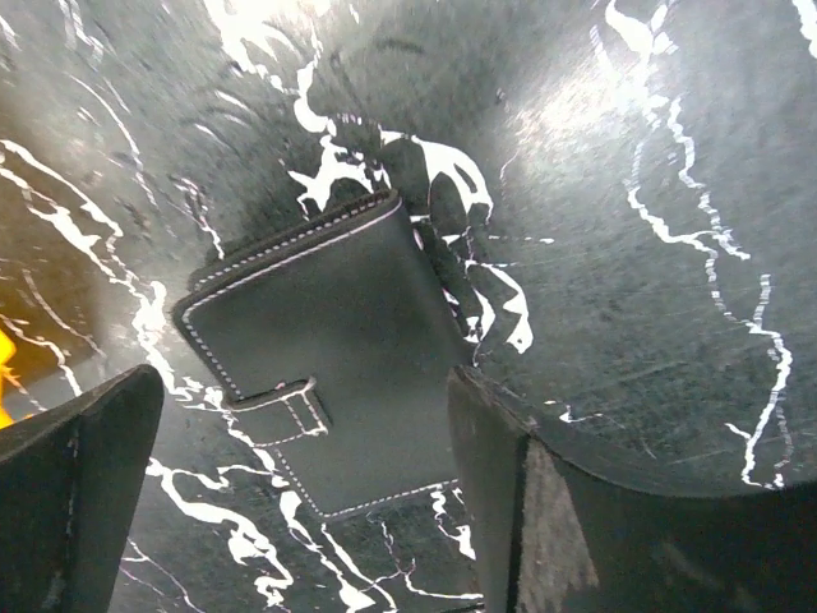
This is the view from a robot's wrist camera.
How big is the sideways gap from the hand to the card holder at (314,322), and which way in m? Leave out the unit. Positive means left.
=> -0.004
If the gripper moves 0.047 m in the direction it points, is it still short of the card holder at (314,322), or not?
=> Nope.
